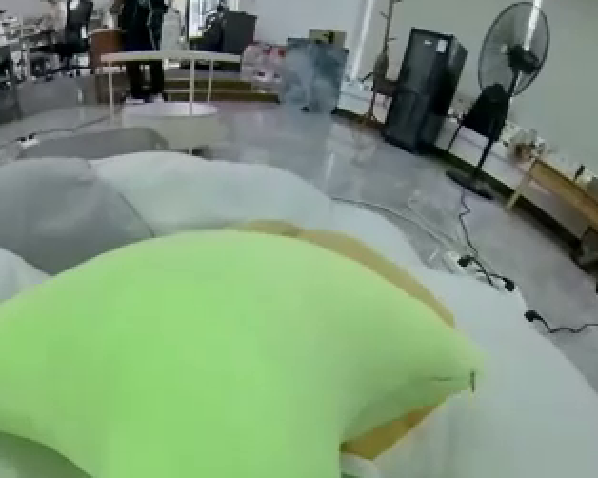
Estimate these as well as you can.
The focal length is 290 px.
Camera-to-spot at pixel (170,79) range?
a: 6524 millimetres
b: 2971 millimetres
b
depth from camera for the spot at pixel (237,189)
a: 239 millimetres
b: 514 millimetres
b
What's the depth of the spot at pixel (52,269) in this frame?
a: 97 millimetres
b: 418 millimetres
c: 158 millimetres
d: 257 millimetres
d
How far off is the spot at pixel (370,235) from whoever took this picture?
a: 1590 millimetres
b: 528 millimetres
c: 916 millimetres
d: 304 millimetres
b
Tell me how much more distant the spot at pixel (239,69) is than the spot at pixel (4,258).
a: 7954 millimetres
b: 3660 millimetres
b
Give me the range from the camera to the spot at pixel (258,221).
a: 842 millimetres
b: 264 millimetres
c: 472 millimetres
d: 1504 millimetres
c
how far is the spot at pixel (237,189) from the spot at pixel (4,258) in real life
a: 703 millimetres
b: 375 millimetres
b
